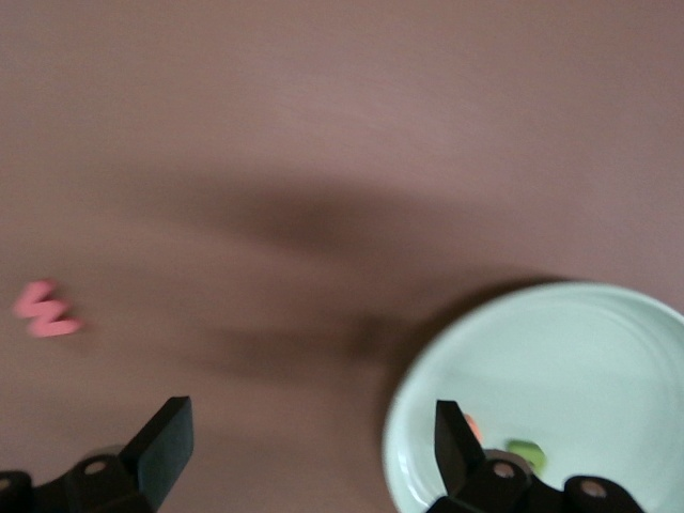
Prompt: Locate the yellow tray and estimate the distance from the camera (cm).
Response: No yellow tray visible.

